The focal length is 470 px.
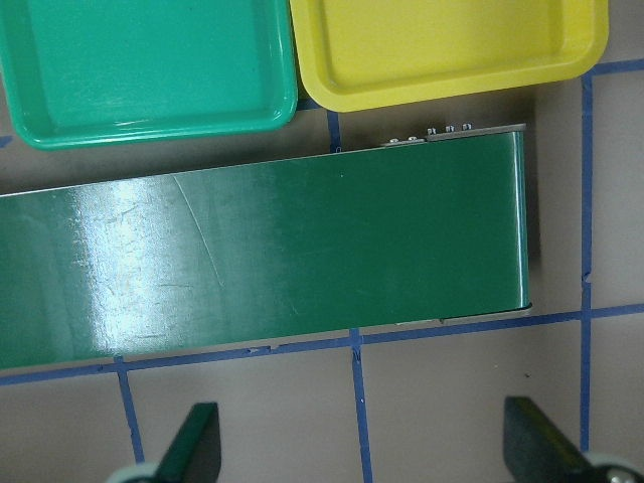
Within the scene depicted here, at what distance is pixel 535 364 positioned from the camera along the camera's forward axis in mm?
486

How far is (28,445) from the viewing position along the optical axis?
0.50 meters

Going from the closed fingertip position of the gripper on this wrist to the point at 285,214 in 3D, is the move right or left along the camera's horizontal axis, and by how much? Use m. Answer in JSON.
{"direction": "left", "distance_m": 0.043}

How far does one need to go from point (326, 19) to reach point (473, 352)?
1.154 ft

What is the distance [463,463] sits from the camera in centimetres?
50.9

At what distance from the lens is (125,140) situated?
40.8 centimetres

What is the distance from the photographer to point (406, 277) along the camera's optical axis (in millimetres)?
393

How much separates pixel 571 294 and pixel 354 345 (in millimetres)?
223

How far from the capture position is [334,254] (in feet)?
1.27

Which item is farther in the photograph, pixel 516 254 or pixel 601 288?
pixel 601 288

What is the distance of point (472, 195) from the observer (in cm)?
38.0

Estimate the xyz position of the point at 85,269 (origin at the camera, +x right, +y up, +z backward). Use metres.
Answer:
(-0.200, -0.023, -0.391)

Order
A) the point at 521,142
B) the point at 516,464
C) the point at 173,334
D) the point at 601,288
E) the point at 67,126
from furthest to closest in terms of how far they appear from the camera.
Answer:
the point at 601,288, the point at 67,126, the point at 173,334, the point at 521,142, the point at 516,464

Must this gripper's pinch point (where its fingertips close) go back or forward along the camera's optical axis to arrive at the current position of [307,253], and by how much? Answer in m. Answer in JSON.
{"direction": "forward", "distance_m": 0.228}

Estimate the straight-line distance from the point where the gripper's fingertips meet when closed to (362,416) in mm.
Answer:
359

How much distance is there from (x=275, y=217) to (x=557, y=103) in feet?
0.93

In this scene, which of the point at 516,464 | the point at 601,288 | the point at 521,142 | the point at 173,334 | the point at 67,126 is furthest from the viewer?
the point at 601,288

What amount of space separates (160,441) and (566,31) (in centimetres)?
56.3

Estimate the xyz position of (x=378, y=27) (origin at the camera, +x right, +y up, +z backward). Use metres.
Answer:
(0.049, 0.190, -0.415)

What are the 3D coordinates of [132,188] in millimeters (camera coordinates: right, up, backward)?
(-154, 43, -377)

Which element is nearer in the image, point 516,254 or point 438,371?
point 516,254

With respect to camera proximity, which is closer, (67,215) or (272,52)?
(67,215)

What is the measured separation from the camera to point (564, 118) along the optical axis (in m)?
0.43

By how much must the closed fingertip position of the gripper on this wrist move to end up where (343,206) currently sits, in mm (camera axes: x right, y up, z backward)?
(4, 86, -220)

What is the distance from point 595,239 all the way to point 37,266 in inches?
20.11

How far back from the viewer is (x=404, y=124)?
1.424 feet

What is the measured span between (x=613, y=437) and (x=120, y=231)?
21.40 inches
